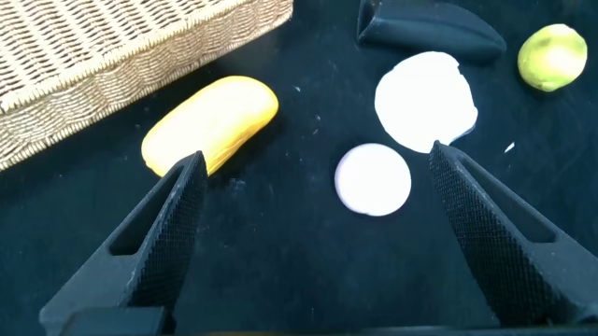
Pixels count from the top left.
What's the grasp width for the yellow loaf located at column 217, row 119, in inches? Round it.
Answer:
About 2 inches.
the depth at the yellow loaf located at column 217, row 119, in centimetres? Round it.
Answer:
About 24 centimetres.
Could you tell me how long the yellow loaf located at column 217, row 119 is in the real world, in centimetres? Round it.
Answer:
About 11 centimetres.
